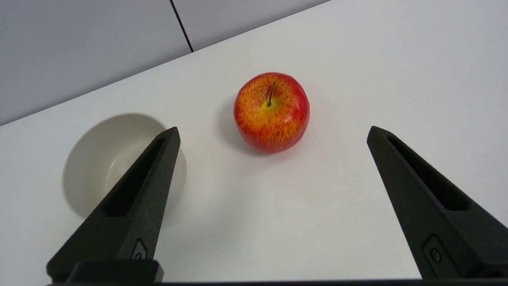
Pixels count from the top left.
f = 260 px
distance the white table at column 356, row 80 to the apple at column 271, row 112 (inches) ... 6
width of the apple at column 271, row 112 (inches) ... 3
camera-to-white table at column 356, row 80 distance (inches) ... 13
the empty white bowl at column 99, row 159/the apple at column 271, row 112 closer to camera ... apple
